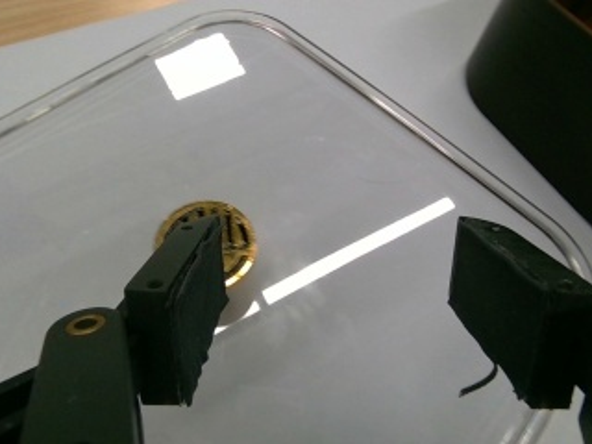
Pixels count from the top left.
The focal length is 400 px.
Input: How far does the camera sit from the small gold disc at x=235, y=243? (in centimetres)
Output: About 12.1 centimetres from the camera.
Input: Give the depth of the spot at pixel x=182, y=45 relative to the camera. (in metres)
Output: Close to 0.226 metres.
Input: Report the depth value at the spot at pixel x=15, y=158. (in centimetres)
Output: About 18.7 centimetres.
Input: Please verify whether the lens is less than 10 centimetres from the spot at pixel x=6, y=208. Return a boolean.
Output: False
